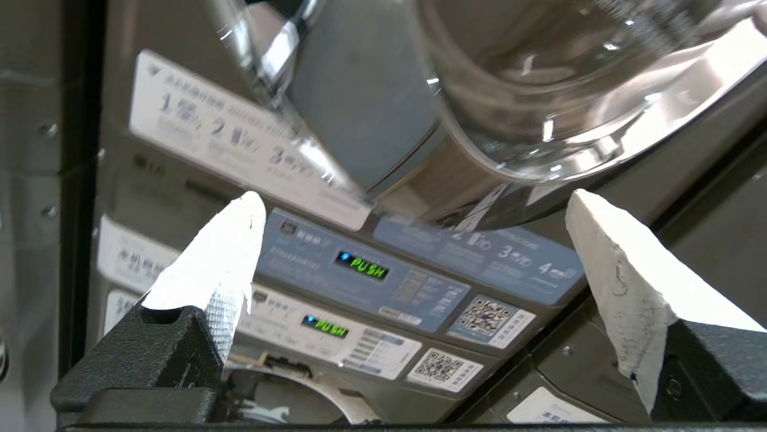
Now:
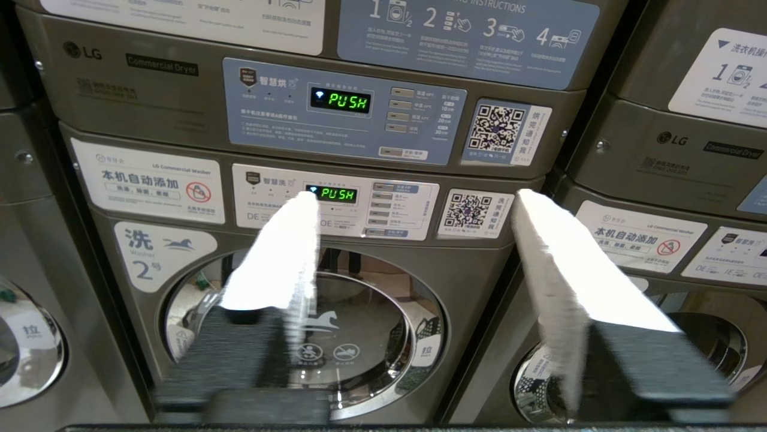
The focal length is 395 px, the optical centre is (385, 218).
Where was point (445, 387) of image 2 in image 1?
out of view
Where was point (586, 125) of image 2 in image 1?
[559, 327]
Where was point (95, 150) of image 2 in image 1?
[121, 232]
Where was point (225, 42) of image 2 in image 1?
[278, 200]
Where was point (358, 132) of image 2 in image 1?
[367, 292]
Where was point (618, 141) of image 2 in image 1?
[581, 353]
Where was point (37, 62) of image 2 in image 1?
[100, 153]
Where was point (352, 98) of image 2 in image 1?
[372, 267]
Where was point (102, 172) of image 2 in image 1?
[120, 249]
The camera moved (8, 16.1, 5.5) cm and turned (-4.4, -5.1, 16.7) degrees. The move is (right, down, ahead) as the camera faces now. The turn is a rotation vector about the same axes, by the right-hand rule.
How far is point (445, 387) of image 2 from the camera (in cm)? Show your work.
Same point in image 1: out of view, so can't triangulate
Depth ≈ 92.6 cm
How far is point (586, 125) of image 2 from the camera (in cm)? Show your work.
Same point in image 1: (559, 327)
Lens distortion: small
With the camera's turn undone = (559, 327) rotated by (4.4, 5.1, -16.7) degrees = (621, 239)
Parallax in y = 239 − 125 = 114 px
Pixels from centre = 239 − 218 = 21 px
Depth = (focal length × move down − pixels from centre × move ahead) / parallax = (395 × 16.1 − 21 × 5.5) / 114 = (6359.5 − 115.5) / 114 = 6244 / 114 = 54.8 cm
